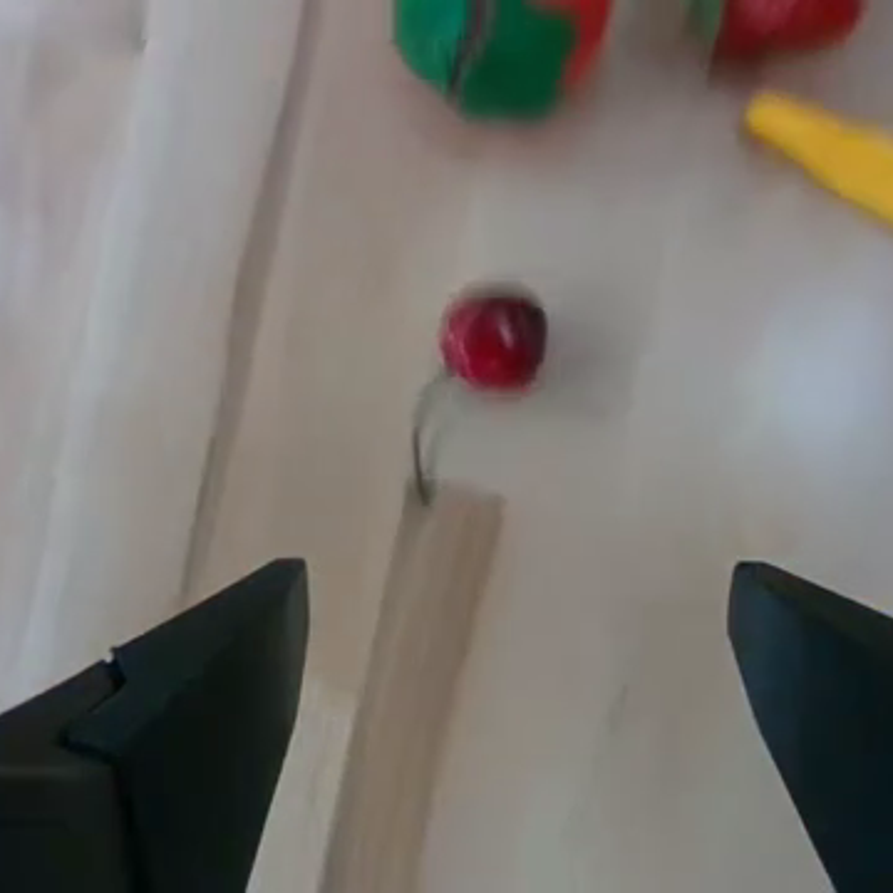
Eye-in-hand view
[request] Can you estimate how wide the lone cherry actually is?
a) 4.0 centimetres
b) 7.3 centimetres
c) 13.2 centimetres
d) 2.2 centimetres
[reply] d
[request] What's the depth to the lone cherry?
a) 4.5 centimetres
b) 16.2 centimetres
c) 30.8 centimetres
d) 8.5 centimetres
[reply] b
